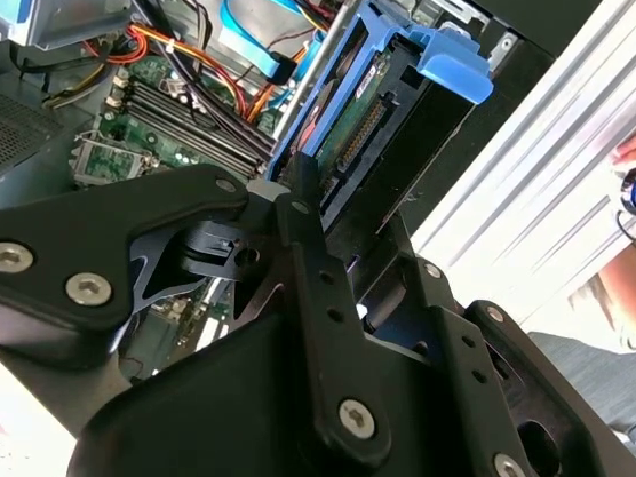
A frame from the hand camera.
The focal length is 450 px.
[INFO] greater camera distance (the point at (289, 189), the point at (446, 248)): the point at (446, 248)
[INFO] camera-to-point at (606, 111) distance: 41 cm
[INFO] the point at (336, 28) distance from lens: 25 cm
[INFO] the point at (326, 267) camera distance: 10 cm
